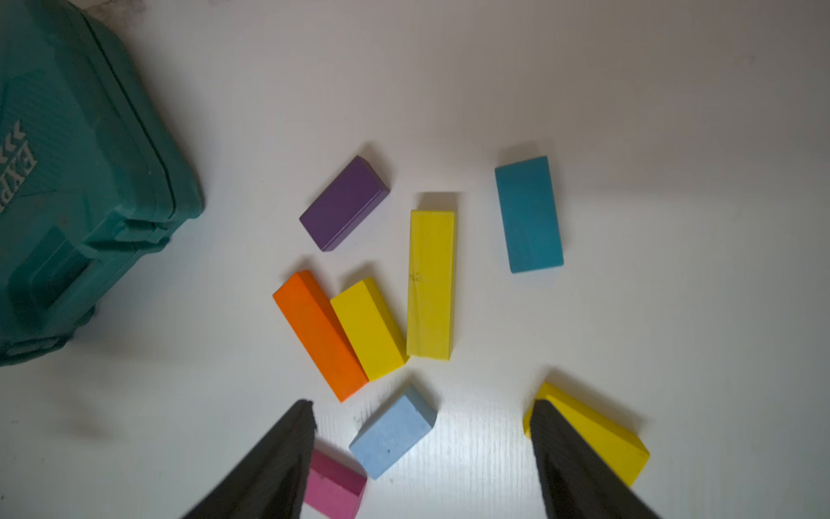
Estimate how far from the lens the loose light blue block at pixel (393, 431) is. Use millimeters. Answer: Maybe 201 mm.
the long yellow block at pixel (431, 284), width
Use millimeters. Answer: 29 mm
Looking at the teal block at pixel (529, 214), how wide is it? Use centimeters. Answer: Close to 3.0 cm.
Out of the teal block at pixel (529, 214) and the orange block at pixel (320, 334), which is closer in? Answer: The teal block is closer.
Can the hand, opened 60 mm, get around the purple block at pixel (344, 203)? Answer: Yep
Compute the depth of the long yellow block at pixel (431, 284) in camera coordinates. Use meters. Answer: Depth: 0.188 m.
